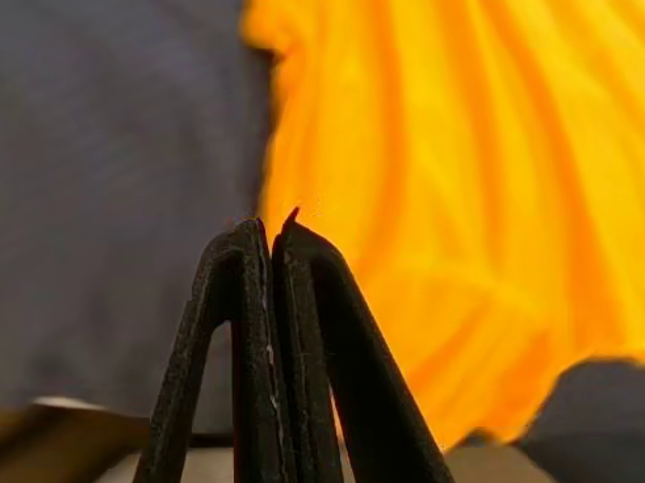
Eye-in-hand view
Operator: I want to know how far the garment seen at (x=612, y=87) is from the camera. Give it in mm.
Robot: 492
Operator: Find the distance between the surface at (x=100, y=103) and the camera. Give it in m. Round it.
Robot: 0.33
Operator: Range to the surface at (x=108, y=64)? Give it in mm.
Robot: 331
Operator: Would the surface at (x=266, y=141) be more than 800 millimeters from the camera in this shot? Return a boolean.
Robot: False
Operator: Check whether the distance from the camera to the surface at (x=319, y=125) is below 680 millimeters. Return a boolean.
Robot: True
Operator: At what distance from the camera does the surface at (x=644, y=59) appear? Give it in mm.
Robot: 503
